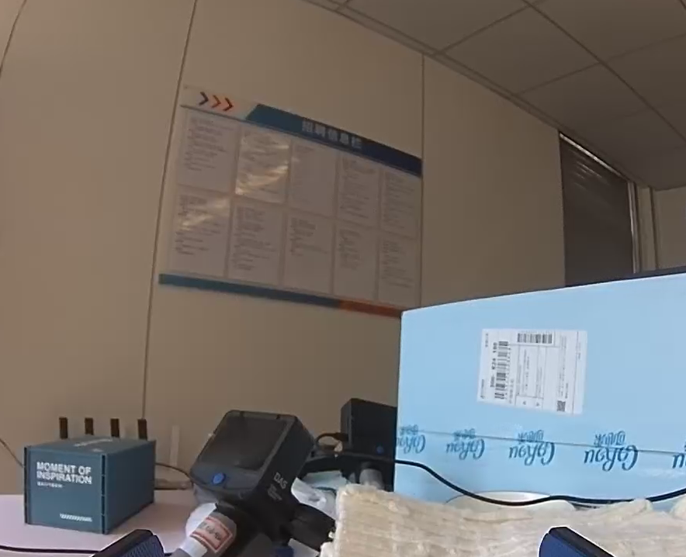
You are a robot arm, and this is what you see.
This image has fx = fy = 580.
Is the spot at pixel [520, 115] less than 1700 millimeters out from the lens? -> No.
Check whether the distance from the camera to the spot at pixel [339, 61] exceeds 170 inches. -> No.
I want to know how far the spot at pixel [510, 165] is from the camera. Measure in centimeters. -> I'd say 312.1 centimeters.
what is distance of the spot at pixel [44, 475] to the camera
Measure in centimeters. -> Depth: 58.3 centimeters.
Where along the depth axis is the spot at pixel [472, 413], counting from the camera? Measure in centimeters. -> Its depth is about 57.4 centimeters.
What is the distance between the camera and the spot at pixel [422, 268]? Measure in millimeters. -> Estimated at 2624 millimeters.
